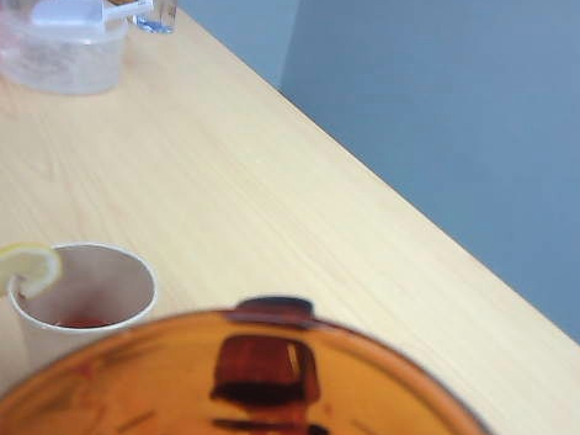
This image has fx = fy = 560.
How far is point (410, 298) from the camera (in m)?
0.557
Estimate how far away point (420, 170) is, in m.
2.093
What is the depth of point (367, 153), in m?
2.308
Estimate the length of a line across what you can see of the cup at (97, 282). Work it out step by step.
Real size ≈ 7.8 cm
Edges: (20, 319), (144, 261)
Size in the image = √((144 − 20)² + (319 − 261)²) = 137 px
